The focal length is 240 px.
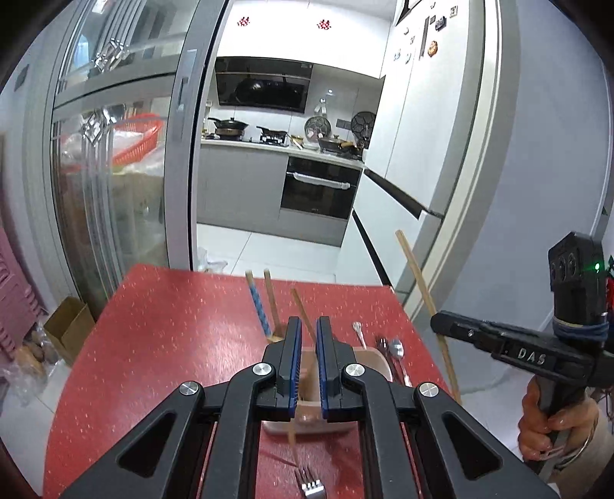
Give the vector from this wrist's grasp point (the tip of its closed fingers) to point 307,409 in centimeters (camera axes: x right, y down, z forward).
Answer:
(-0.3, 13.5, 10.7)

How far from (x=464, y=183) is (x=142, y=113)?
0.802 m

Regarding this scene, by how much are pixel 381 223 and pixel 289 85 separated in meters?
1.795

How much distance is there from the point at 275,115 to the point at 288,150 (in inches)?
23.56

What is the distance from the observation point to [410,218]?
70.6cm

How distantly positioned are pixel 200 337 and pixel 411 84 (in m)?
1.161

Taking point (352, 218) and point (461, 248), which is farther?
point (352, 218)

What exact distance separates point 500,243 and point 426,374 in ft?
1.200

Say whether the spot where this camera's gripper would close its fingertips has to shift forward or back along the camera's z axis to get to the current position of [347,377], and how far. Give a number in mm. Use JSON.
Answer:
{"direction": "back", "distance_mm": 56}

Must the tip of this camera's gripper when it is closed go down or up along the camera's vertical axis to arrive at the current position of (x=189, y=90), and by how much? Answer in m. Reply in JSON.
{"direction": "up", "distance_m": 0.410}

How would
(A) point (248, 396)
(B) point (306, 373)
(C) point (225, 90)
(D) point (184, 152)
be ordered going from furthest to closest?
(C) point (225, 90) → (D) point (184, 152) → (B) point (306, 373) → (A) point (248, 396)

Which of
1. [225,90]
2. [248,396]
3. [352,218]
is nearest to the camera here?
[248,396]

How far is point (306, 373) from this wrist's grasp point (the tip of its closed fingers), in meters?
0.166

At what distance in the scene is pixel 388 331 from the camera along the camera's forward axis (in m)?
0.552

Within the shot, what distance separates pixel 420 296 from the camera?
594 millimetres

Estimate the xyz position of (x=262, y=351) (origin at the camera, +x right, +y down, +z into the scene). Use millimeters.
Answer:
(-93, 174, 438)

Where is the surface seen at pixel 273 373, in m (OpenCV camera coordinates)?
(-0.013, 0.038, 0.076)

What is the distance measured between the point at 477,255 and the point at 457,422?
0.585 metres

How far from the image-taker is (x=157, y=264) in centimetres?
68.1

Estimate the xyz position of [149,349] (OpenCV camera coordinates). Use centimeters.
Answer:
(-31.3, 16.9, 36.2)

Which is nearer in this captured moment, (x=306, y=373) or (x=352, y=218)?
(x=306, y=373)

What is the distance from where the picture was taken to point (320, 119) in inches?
79.47

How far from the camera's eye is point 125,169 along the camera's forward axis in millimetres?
497

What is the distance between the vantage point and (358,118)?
2.016m

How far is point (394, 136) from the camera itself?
0.908 metres

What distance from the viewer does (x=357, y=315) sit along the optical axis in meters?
0.587
